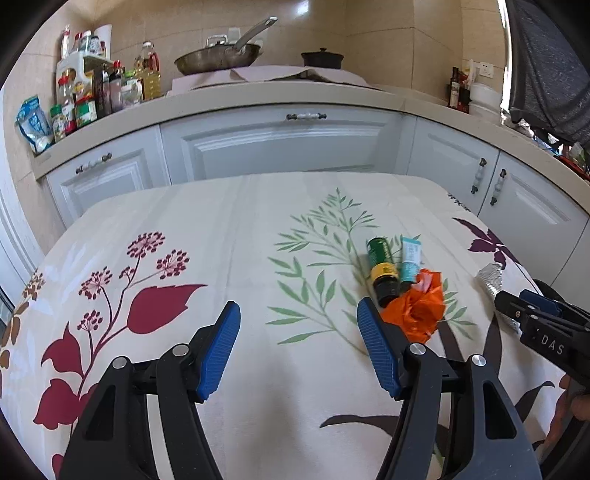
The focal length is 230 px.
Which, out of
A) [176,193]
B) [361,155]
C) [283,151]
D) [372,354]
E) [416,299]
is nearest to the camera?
[372,354]

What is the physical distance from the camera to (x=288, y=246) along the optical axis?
0.23 meters

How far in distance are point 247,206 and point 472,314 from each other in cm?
29.6

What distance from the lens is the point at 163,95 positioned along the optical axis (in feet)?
1.90

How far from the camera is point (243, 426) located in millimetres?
102

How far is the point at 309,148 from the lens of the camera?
24.70 inches

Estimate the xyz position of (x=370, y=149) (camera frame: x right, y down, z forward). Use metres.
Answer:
(0.255, -0.349, 0.719)

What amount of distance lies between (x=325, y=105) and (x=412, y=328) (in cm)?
63.1

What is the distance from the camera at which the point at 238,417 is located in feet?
0.35

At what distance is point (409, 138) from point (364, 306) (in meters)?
0.82

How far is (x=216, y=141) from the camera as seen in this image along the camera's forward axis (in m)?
0.51

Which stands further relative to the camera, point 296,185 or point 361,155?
point 361,155

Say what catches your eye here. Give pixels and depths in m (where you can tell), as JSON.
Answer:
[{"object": "flowered tablecloth", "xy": [221, 240], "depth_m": 0.241}, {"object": "teal tube", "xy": [410, 264], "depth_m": 0.198}, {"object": "crumpled orange wrapper", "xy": [420, 310], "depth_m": 0.136}, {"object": "pan", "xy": [218, 59]}, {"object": "yellow band", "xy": [382, 270]}]

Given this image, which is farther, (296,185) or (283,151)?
(283,151)

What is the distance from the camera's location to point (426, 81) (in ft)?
2.18

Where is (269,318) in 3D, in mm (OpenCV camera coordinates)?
(-22, 54, 166)

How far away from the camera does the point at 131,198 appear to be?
34.5 cm

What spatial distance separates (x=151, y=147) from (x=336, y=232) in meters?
0.49
